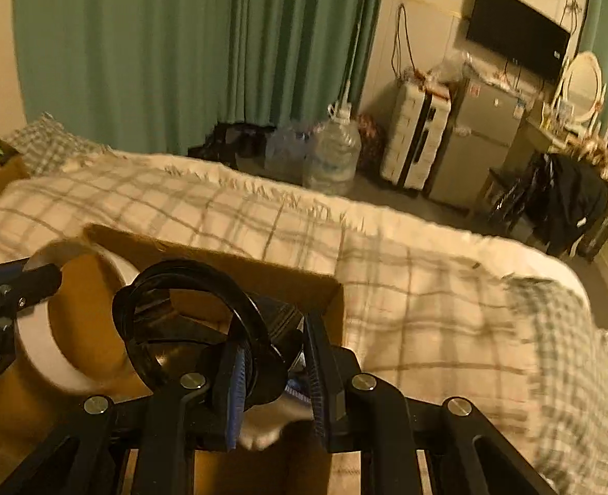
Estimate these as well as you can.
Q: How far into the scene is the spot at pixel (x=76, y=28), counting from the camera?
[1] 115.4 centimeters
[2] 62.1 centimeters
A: [2]
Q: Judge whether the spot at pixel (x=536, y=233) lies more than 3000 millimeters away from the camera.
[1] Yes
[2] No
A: [2]
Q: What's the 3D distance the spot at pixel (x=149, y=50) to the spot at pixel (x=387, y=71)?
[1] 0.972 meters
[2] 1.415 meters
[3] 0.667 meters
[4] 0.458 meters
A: [2]
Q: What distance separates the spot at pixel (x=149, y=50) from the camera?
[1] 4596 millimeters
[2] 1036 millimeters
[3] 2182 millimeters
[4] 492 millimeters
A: [2]
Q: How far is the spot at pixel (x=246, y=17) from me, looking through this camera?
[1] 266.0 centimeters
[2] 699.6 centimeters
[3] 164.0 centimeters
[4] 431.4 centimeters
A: [3]
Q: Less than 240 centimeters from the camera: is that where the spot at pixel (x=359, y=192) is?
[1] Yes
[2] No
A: [1]
